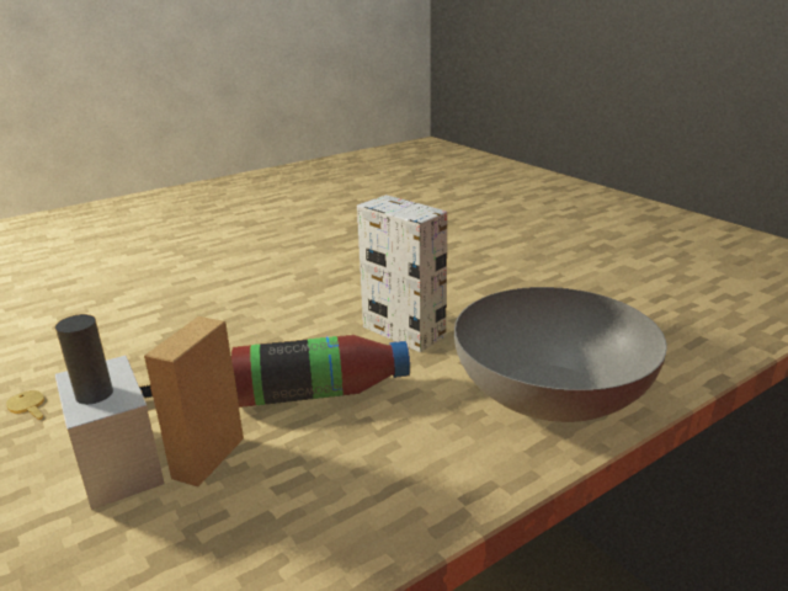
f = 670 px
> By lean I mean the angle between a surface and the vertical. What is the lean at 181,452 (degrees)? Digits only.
0
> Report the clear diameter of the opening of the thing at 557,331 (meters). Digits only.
0.160
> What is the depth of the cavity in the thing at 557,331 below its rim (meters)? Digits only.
0.056
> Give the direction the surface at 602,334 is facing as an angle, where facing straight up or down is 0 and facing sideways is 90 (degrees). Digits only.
54
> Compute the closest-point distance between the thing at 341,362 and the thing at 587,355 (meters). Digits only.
0.039
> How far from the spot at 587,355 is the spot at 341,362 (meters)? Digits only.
0.216
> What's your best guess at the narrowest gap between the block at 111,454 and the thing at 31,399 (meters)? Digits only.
0.059
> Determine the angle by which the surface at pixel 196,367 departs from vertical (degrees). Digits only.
0
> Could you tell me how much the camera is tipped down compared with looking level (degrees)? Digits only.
26
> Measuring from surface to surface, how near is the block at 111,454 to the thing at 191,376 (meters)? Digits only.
0.005
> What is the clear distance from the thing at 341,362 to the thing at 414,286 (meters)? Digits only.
0.037
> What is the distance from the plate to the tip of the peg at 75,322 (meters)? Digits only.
0.055
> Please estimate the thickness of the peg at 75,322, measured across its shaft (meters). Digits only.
0.024
